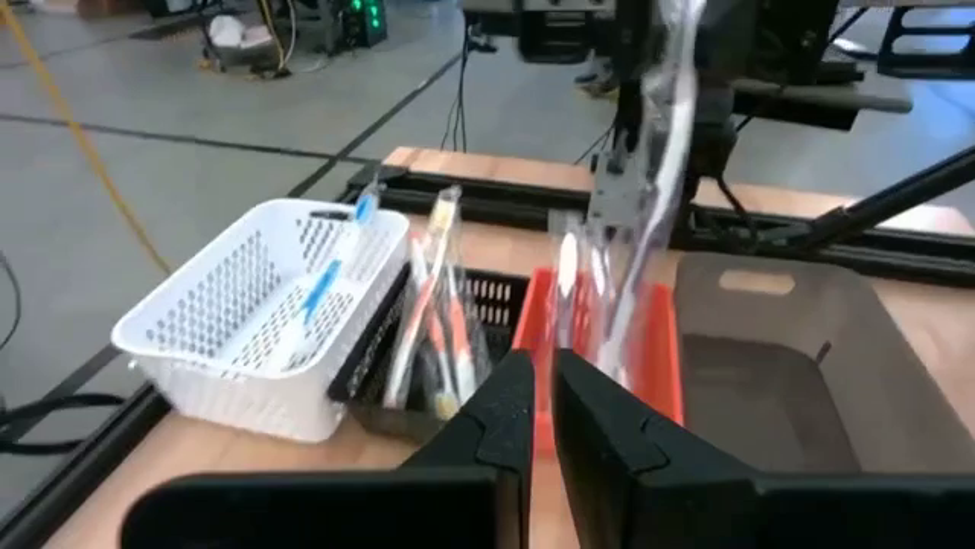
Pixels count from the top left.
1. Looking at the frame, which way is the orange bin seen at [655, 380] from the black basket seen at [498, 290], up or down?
down
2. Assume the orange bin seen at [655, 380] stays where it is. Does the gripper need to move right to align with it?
yes
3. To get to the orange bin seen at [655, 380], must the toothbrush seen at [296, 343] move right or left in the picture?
right
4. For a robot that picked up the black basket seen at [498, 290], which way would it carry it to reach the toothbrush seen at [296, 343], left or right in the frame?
left
